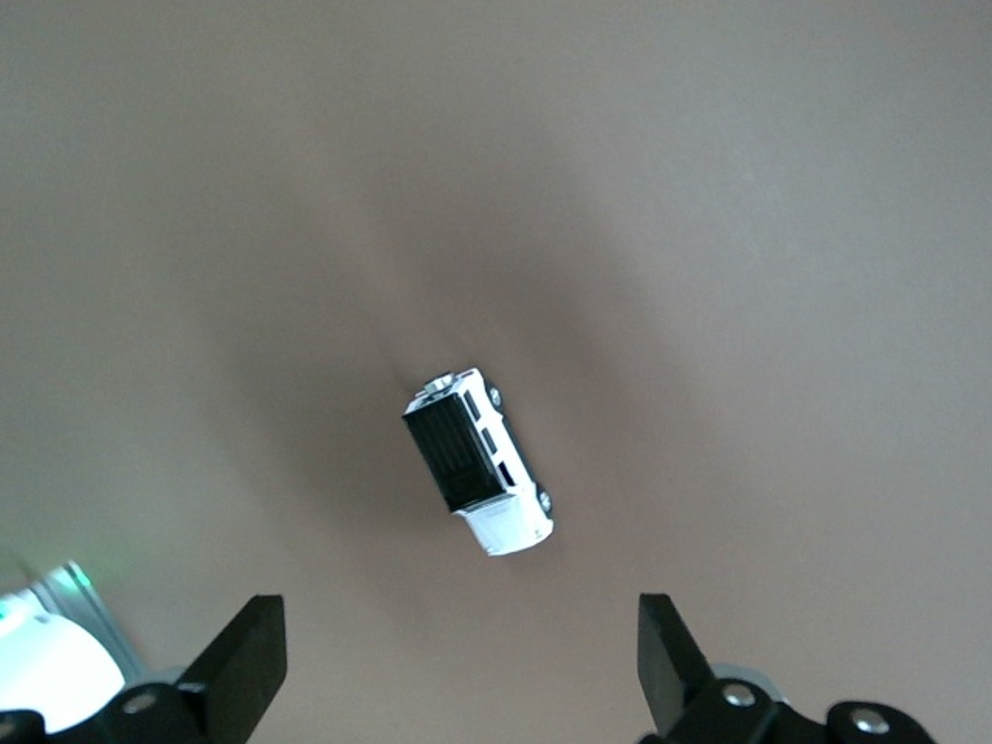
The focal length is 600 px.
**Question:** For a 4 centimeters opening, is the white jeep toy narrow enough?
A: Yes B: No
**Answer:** B

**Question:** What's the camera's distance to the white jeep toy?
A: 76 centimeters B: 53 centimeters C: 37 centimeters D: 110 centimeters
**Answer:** C

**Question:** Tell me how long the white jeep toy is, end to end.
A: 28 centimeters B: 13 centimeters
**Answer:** B

